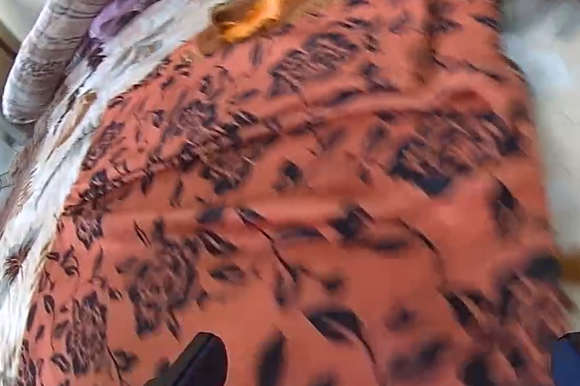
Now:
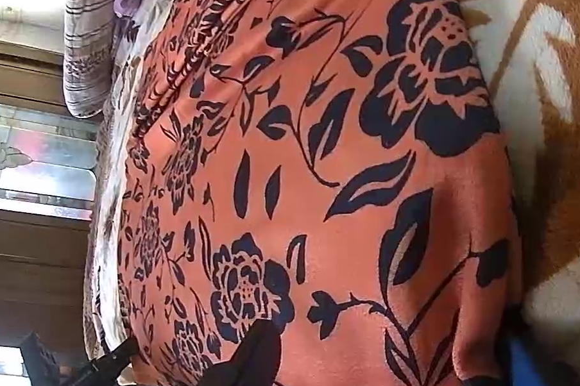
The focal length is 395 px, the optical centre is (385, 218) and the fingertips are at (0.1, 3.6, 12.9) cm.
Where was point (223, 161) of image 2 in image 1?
[238, 322]
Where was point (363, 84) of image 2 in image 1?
[466, 338]
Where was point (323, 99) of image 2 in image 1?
[414, 332]
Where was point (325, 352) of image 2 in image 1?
out of view
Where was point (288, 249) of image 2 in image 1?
out of view
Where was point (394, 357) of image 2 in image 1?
out of view
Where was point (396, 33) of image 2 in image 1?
[500, 296]
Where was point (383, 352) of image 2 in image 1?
out of view
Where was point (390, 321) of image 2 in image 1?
out of view
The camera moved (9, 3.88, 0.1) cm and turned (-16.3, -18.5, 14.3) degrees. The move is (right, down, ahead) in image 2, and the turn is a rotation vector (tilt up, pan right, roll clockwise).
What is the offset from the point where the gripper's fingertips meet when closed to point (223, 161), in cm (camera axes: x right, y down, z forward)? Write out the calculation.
In image 1: (238, 322)
Lens distortion: large, but it has little effect on this depth
With the camera's turn undone = (238, 322) rotated by (16.3, 18.5, -14.3) degrees = (388, 220)
Disparity in x = 388 − 223 = 165 px
Pixels from centre = 388 − 385 = 3 px
Depth = (focal length × move right − pixels from centre × move ahead) / disparity = (395 × 9 − 3 × 0.1) / 165 = (3555 − 0.3) / 165 = 3554.7 / 165 = 21.5 cm
Right of the camera ≈ -9.5 cm
Down from the camera ≈ -3.3 cm
From the fingertips = (right, down, depth) − fingertips = (-9.5, -3.3, 21.5) − (0.1, 3.6, 12.9) = (-9.6, -6.9, 8.6) cm
Is that point where the fingertips would close? no
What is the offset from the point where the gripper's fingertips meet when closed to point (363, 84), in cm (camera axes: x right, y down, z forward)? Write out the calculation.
In image 1: (466, 338)
Lens distortion: small
With the camera's turn undone = (466, 338) rotated by (16.3, 18.5, -14.3) degrees = (624, 188)
Disparity in x = 624 − 363 = 261 px
Pixels from centre = 624 − 385 = 239 px
Depth = (focal length × move right − pixels from centre × move ahead) / disparity = (395 × 9 − 239 × 0.1) / 261 = (3555 − 23.9) / 261 = 3531.1 / 261 = 13.5 cm
Right of the camera ≈ -0.8 cm
Down from the camera ≈ -4.8 cm
From the fingertips = (right, down, depth) − fingertips = (-0.8, -4.8, 13.5) − (0.1, 3.6, 12.9) = (-0.9, -8.4, 0.6) cm
Is that point where the fingertips would close? no
